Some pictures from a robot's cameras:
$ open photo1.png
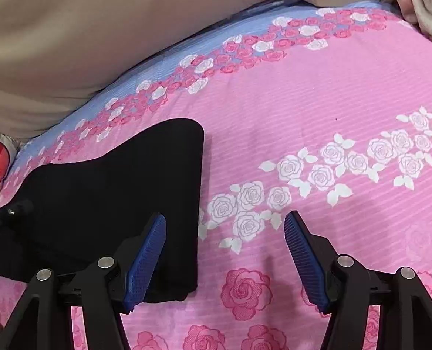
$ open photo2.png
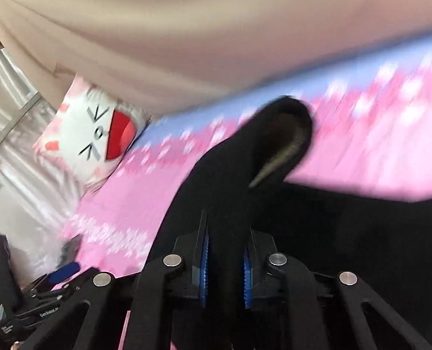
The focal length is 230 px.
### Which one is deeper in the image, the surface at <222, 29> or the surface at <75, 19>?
surface at <75, 19>

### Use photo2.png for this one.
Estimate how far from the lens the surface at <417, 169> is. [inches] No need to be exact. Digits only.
7

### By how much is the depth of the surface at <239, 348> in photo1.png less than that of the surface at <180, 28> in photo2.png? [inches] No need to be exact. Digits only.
9

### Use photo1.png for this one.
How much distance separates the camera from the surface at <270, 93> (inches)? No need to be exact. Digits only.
10

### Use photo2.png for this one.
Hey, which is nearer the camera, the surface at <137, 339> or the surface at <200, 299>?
surface at <137, 339>

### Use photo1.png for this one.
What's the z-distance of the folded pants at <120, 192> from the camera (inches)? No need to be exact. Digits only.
9

